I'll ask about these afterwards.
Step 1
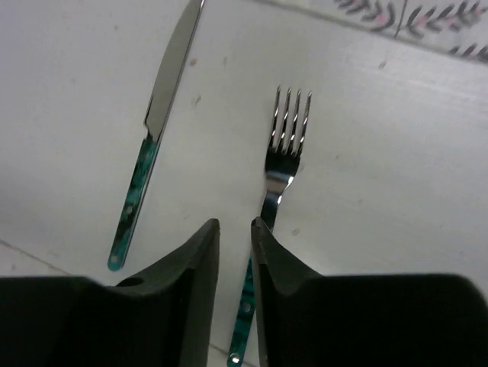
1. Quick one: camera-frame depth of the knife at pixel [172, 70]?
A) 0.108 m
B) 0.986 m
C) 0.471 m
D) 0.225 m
D
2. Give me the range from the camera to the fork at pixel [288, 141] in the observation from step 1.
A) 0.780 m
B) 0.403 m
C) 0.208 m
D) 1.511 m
C
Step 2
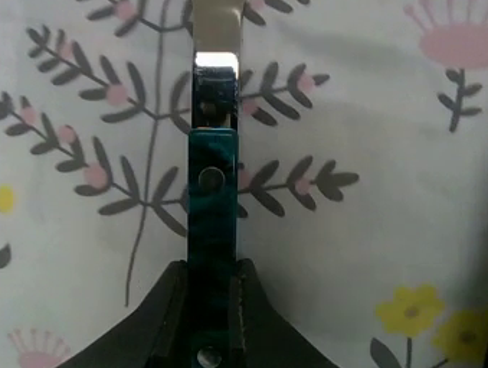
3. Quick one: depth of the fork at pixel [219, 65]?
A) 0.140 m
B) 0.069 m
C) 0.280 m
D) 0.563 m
A
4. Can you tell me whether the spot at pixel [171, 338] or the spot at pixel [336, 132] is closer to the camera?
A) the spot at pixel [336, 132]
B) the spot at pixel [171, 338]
B
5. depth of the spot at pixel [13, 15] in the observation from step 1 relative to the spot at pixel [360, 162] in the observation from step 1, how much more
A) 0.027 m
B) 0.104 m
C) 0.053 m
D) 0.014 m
C
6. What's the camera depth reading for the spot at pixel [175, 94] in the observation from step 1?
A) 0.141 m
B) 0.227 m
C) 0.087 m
B
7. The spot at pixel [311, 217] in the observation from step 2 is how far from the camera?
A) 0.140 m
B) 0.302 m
A
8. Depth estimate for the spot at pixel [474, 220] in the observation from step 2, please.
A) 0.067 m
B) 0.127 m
B
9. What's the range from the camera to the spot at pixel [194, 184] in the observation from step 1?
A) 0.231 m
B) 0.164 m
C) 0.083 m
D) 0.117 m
A
